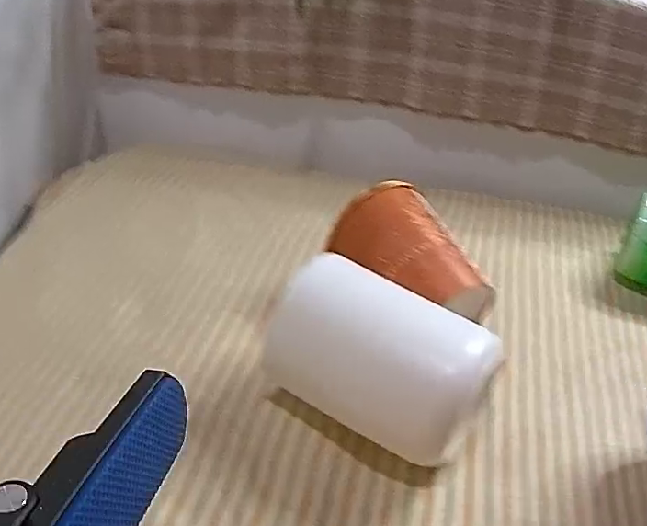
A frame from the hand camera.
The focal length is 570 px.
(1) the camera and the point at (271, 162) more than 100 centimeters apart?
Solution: no
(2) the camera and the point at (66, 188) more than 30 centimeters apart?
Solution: yes
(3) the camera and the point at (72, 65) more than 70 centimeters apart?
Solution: no
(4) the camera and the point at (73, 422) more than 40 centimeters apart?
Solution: no
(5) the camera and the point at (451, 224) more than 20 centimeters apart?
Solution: yes
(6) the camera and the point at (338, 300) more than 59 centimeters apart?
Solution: no
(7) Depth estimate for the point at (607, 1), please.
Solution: about 35.8 centimeters
